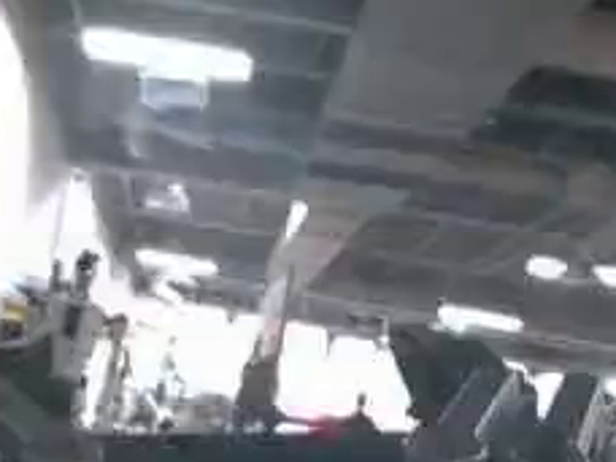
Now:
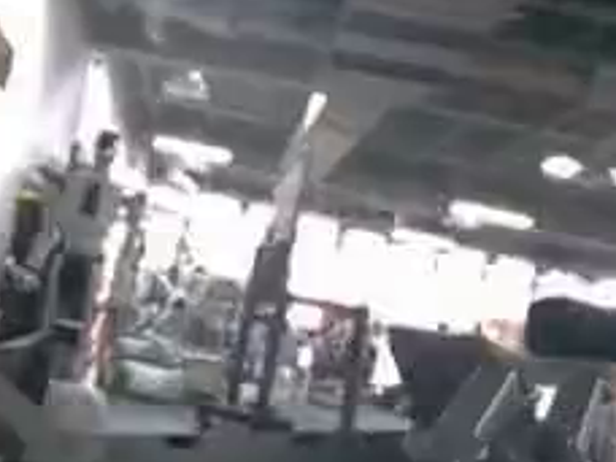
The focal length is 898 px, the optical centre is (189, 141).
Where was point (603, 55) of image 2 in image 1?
[579, 156]
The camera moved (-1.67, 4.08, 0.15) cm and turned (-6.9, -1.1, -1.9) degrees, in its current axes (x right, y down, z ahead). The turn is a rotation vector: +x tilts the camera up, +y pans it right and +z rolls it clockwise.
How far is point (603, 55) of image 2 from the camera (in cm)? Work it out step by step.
Same point in image 1: (579, 156)
Lens distortion: small
Without the rotation = (579, 156) rotated by (6.9, 1.1, 1.9) degrees = (603, 61)
Parallax in y = 61 - 55 = 6 px, too small to triangulate
Estimated depth ≈ 656.3 cm
